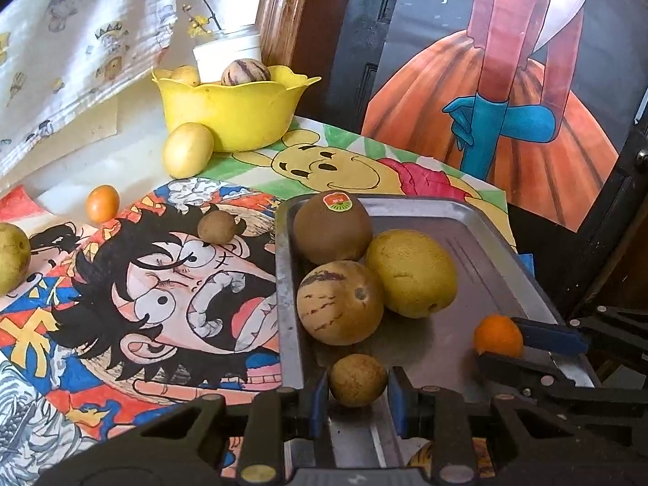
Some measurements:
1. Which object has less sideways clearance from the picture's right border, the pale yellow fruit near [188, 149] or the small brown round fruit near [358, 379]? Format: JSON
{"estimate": "the small brown round fruit"}
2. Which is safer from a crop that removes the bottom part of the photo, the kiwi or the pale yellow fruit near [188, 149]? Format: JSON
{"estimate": "the pale yellow fruit"}
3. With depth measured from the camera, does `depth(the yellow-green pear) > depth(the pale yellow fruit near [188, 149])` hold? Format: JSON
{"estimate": "no"}
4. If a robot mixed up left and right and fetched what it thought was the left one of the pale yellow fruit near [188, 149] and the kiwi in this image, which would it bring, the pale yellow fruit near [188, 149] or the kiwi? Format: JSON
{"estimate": "the kiwi"}
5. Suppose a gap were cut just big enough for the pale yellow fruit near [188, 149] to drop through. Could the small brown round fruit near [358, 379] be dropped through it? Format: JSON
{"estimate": "yes"}
